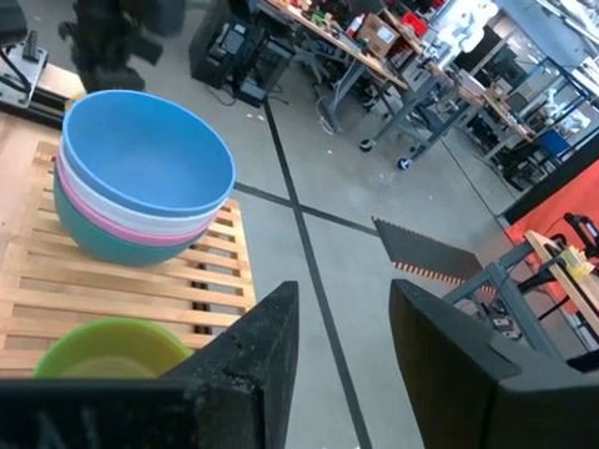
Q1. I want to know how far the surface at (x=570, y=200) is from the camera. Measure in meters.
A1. around 4.327 m

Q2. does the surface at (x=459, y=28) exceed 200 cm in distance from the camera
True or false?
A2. true

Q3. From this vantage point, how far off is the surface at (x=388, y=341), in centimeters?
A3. around 229.0 cm

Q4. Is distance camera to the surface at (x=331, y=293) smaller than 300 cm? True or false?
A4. true

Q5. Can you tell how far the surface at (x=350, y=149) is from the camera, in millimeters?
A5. around 3812 mm

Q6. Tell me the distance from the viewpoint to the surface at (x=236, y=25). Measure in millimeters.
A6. around 2883 mm

